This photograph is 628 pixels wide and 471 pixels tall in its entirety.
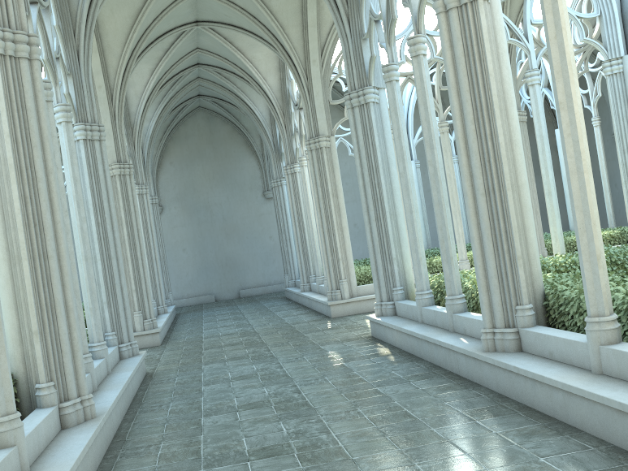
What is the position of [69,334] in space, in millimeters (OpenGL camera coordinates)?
(-2316, -935, -6710)

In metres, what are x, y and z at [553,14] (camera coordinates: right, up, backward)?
(1.87, 1.73, -5.76)

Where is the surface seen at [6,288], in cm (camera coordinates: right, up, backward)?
(-286, -49, -656)

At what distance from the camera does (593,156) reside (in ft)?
94.7

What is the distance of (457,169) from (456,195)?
29.9ft

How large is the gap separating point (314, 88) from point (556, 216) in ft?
21.0

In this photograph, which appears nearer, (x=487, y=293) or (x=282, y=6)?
(x=487, y=293)

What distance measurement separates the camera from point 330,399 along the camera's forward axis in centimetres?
781

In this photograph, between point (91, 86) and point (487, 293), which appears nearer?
point (487, 293)

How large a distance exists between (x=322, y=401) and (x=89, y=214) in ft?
17.2

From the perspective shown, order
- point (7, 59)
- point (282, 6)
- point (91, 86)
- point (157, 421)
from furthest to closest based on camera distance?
point (282, 6) → point (91, 86) → point (157, 421) → point (7, 59)

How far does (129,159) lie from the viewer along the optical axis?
19.7 metres

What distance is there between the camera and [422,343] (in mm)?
9402

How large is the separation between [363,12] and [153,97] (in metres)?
10.5

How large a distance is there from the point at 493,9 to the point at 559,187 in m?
25.0

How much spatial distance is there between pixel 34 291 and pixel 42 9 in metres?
5.09

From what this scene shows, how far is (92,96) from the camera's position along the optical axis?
11328 mm

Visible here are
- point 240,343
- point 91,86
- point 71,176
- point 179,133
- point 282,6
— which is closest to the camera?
point 71,176

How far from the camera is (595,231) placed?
571 centimetres

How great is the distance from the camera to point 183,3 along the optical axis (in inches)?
656

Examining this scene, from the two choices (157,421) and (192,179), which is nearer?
(157,421)

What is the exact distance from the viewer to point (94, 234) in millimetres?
10951

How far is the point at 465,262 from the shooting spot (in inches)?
665
